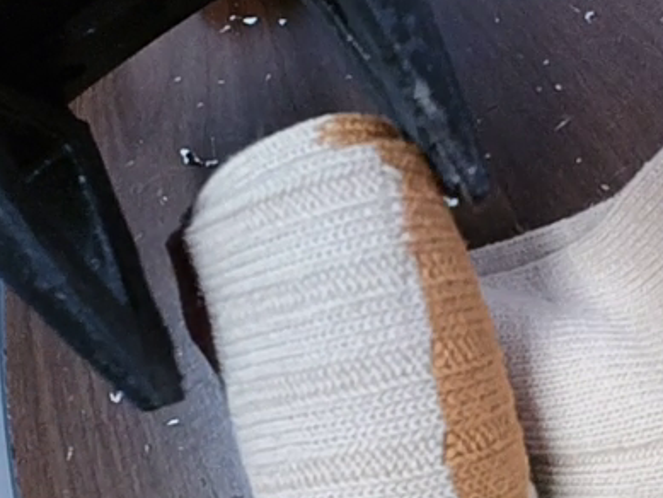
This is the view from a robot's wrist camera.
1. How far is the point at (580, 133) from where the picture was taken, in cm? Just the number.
12.7
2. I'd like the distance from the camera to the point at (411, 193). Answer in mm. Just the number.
80
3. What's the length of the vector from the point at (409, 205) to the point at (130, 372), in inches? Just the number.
1.9
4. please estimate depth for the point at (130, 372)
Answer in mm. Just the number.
81
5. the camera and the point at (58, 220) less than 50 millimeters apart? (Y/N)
N
